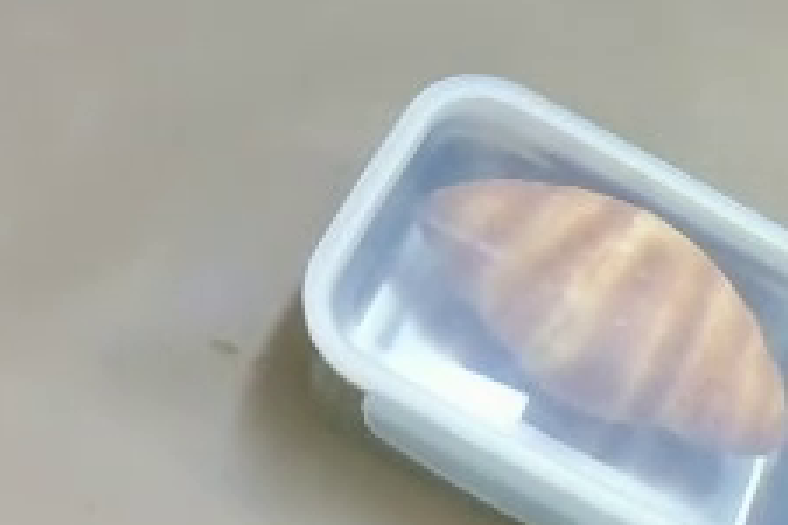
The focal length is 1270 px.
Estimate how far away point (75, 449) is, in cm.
38.9
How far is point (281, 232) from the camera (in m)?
0.452
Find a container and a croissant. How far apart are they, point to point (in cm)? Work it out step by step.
Container: at (408, 309), depth: about 42.4 cm
Croissant: at (586, 288), depth: about 42.2 cm
Difference across the image: about 6.0 cm
Depth difference = 42.4 - 42.2 = 0.2 cm
Straight-line distance = sqrt(difference across the image^2 + depth difference^2) = sqrt(6.0^2 + 0.2^2) = 6.0 cm
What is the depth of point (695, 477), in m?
0.422
